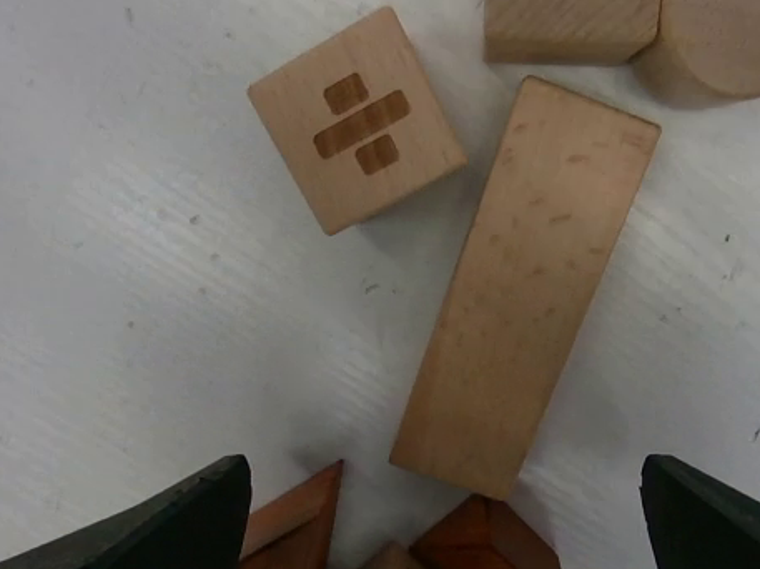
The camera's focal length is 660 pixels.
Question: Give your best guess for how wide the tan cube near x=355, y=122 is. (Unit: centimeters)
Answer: About 2.7 cm.

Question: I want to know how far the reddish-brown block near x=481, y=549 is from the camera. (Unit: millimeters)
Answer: Roughly 146 mm from the viewpoint.

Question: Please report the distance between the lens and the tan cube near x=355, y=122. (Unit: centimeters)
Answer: 11.1 cm, roughly.

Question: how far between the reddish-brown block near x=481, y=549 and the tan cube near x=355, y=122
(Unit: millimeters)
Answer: Around 92 mm.

